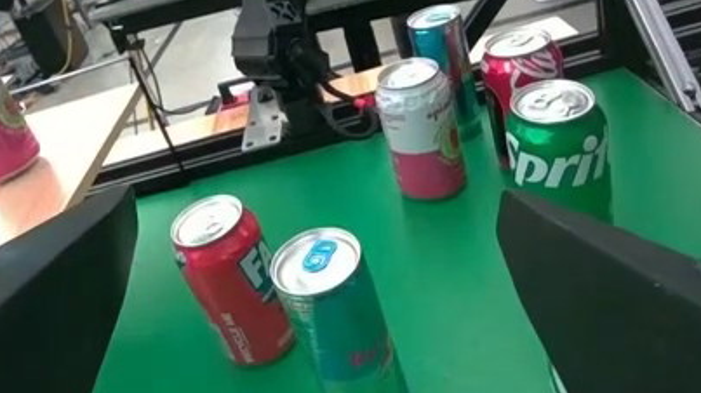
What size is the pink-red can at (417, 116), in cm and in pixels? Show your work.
True span: about 13.2 cm
Endpoints: (407, 59), (432, 199)
Span in the image = sqrt((432 - 407)^2 + (199 - 59)^2) = 142 px
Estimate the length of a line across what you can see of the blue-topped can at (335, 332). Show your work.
True span: about 4.9 cm
Endpoints: (301, 344), (383, 316)
Span in the image = sqrt((383 - 301)^2 + (344 - 316)^2) = 87 px
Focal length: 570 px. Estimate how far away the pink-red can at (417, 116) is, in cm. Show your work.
Distance = focal length * true span / span in the image = 570 * 13.2 / 142 = 53.0 cm
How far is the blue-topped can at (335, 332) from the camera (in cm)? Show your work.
Distance = focal length * true span / span in the image = 570 * 4.9 / 87 = 32.1 cm
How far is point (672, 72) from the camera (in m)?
0.545
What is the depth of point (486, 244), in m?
0.462
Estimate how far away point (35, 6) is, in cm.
429.6
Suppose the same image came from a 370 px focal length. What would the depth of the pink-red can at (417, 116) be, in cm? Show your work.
Distance = focal length * true span / span in the image = 370 * 13.2 / 142 = 34.4 cm
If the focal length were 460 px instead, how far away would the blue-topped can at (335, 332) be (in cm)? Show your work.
Distance = focal length * true span / span in the image = 460 * 4.9 / 87 = 25.9 cm
